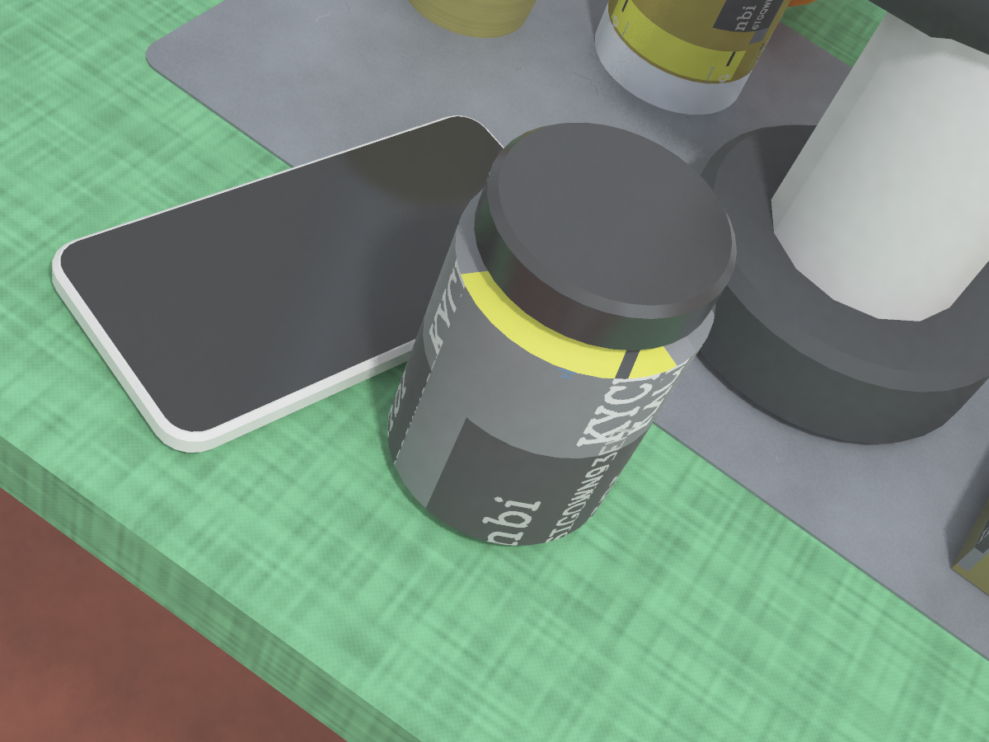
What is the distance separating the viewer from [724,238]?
0.989 feet

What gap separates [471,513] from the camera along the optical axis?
0.34 meters

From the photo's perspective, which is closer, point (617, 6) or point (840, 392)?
point (840, 392)

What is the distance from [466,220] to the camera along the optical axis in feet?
1.01

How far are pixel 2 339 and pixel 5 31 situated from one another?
0.12 m

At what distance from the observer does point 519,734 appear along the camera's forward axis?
32.5 cm

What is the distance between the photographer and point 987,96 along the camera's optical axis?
0.34m

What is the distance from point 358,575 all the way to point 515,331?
85mm

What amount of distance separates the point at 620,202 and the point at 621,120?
18.4 cm

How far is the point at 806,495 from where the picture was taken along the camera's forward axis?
15.52 inches

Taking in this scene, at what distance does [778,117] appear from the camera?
1.645 feet

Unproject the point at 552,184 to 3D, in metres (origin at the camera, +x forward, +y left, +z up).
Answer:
(0.297, -0.013, 0.041)

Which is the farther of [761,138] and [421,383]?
[761,138]

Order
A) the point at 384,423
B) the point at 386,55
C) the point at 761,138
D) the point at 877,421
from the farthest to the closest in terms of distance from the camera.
the point at 386,55 → the point at 761,138 → the point at 877,421 → the point at 384,423

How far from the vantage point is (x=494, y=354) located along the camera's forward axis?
0.30 metres

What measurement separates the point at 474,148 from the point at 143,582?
174 mm

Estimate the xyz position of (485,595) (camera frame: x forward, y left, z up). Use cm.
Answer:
(34.6, 0.2, -5.8)
